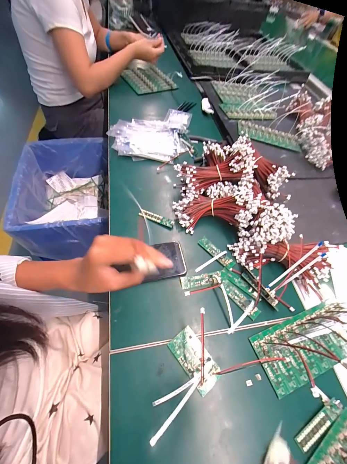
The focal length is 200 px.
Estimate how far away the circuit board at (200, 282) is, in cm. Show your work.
Endpoints: (180, 283), (221, 278)
Real span ≈ 7.6 cm
Span in the image = √((221 - 180)² + (283 - 278)²) = 41 px
Distance from the camera = focal length × real span / span in the image = 200 × 7.6 / 41 = 37.1 cm
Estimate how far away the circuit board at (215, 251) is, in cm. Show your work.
Endpoints: (199, 239), (233, 266)
Real span ≈ 8.8 cm
Span in the image = √((233 - 199)² + (266 - 239)²) = 43 px
Distance from the camera = focal length × real span / span in the image = 200 × 8.8 / 43 = 40.9 cm
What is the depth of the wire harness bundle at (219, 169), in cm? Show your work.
Endpoints: (178, 176), (254, 149)
Real span ≈ 18.0 cm
Span in the image = √((254 - 178)² + (176 - 149)²) = 81 px
Distance from the camera = focal length × real span / span in the image = 200 × 18.0 / 81 = 44.4 cm
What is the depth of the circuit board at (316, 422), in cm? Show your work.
Endpoints: (339, 400), (299, 447)
Real span ≈ 8.6 cm
Span in the image = √((339 - 299)² + (447 - 400)²) = 62 px
Distance from the camera = focal length × real span / span in the image = 200 × 8.6 / 62 = 27.7 cm
